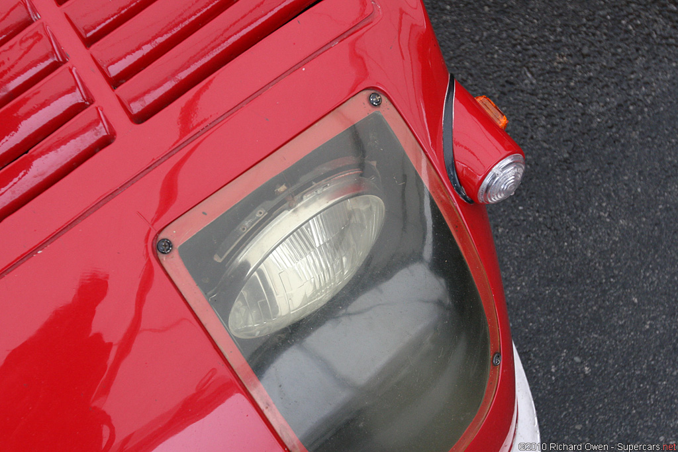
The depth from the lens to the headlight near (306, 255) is 58.7 cm.
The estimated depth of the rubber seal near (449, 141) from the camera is 63.6 cm.
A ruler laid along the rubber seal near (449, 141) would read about 11.2 cm.
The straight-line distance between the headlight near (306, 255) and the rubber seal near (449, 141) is 16.9 cm.
